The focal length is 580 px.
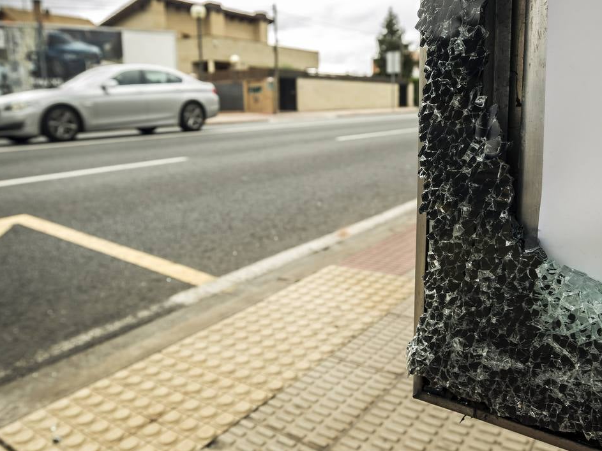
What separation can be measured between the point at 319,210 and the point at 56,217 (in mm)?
2325

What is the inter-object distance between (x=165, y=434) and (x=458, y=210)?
1.38 meters

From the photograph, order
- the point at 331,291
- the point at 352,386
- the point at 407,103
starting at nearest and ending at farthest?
1. the point at 352,386
2. the point at 331,291
3. the point at 407,103

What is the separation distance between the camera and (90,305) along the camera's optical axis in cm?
330

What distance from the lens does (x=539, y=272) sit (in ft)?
3.13

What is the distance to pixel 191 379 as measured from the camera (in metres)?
2.30

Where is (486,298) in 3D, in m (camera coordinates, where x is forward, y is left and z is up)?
(1.02, -0.33, -0.13)

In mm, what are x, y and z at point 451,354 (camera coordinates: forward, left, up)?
(1097, -284, -245)

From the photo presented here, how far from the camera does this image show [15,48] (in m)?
24.8

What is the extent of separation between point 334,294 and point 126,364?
1122mm

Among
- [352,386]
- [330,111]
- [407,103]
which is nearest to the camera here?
[352,386]

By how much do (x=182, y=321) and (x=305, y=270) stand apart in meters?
0.95

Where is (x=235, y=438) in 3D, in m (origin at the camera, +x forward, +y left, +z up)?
(1.90, 0.21, -0.68)

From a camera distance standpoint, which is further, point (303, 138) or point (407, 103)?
point (407, 103)

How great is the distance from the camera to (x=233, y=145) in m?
10.2

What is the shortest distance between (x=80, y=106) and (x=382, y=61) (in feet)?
176

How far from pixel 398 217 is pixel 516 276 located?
13.8 feet

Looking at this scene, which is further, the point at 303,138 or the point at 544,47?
the point at 303,138

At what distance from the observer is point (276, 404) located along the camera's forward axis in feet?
6.83

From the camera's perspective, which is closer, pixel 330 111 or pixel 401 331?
pixel 401 331

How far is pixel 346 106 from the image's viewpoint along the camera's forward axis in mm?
34552

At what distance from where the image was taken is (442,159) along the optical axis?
3.37 ft

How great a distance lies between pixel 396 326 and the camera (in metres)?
2.68
